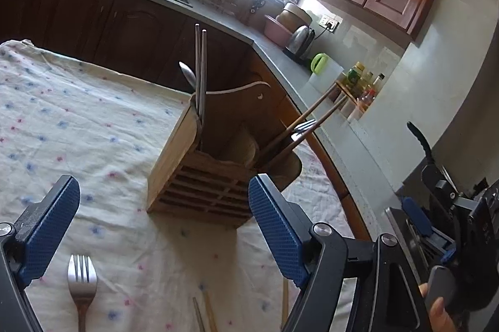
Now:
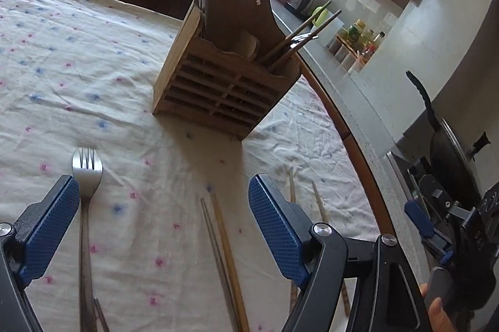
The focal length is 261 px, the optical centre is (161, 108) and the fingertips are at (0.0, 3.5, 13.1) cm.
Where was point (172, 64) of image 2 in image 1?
[167, 169]
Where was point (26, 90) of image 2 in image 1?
[17, 191]
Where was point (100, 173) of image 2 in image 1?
[95, 284]
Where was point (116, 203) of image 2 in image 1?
[111, 310]
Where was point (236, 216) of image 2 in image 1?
[227, 310]
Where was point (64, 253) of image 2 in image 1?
out of view
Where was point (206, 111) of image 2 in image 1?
[201, 210]
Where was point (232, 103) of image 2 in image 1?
[228, 202]
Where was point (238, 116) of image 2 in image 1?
[234, 211]
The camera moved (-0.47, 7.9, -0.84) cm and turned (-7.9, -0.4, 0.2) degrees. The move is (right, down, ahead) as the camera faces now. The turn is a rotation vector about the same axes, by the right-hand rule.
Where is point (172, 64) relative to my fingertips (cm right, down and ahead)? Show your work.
Match in image 1: (167, 169)
Lens distortion: small
With the camera's turn undone = (167, 169) rotated by (7.9, 0.4, -0.2) degrees = (169, 132)
Disparity in y = 132 - 64 = 68 px
Pixels from centre = 132 - 108 = 24 px
Depth = (focal length · move down - pixels from centre · move ahead) / disparity = (261 · 7.9 - 24 · (-0.84)) / 68 = (2061.9 - (-20.16)) / 68 = 2082.06 / 68 = 30.6 cm
Right of the camera = (x - centre x) · depth / focal length = (172 - 161) · 30.6 / 261 = 1.3 cm
Down from the camera = (y - centre y) · depth / focal length = (64 - 108) · 30.6 / 261 = -5.2 cm
Offset = (right, down, depth) - fingertips = (1.3, -5.2, 30.6) - (0.0, 3.5, 13.1) = (1.3, -8.7, 17.5) cm
Between the fingers? no
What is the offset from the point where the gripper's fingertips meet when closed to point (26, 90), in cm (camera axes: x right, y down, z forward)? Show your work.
Match in image 1: (17, 191)
Lens distortion: too large to triangulate
Depth ≈ 26.6 cm
Right of the camera ≈ -15.3 cm
Down from the camera ≈ -2.1 cm
Offset = (right, down, depth) - fingertips = (-15.3, -2.1, 26.6) - (0.0, 3.5, 13.1) = (-15.3, -5.6, 13.5) cm
Between the fingers? no
